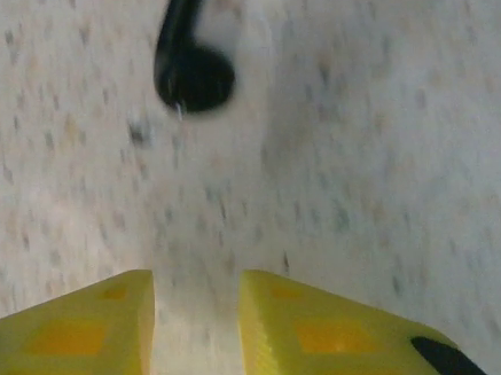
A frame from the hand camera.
Estimate how much forward motion is left before the fingertips come level with the single black earbud. Use centimetres. Digits only.
Answer: 2.1
Compute the x-y correction (end-effector frame, no approach) needed to point the gripper at the single black earbud. Use centimetres. Digits only. Positive means right and down.
Answer: -0.1, -4.4
